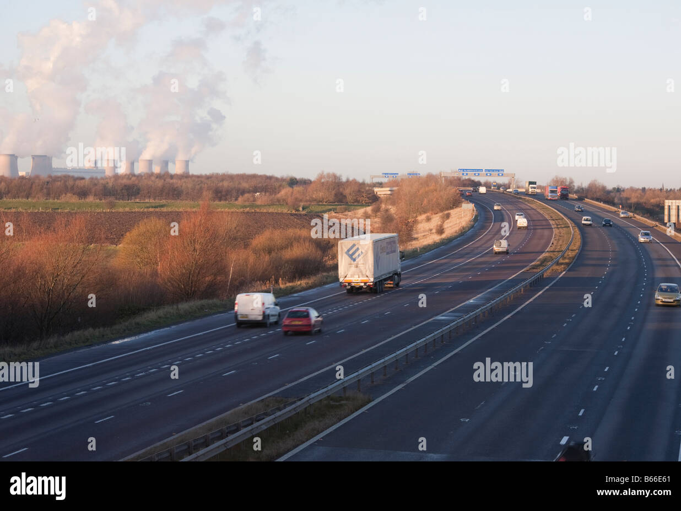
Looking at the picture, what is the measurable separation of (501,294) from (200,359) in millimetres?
24174

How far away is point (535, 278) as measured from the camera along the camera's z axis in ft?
161

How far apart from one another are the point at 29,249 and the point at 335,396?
966 inches

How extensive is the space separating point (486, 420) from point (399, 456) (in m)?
3.92

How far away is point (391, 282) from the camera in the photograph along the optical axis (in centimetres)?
4881

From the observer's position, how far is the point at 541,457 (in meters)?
13.7

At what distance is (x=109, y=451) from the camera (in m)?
14.1

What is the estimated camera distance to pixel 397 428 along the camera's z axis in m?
15.9

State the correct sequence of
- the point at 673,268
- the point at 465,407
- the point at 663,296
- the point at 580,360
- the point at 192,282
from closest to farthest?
1. the point at 465,407
2. the point at 580,360
3. the point at 663,296
4. the point at 192,282
5. the point at 673,268

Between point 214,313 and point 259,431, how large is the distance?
949 inches

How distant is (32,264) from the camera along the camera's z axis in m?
36.3

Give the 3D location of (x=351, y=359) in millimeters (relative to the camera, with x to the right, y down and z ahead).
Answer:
(384, 3721, 24578)

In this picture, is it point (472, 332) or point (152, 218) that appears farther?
point (152, 218)

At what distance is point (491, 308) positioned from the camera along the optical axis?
121ft

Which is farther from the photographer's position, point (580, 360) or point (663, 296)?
point (663, 296)

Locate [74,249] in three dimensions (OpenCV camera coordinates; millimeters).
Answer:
(-14456, -329, 37406)

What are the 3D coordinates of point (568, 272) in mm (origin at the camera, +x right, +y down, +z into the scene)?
(18371, 1378, 55469)

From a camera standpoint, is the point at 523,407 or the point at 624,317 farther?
the point at 624,317

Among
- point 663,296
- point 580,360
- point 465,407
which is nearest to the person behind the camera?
point 465,407

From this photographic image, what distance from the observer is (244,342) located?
28.8 metres

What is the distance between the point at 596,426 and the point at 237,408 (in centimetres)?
869

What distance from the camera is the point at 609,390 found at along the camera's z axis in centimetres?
2027
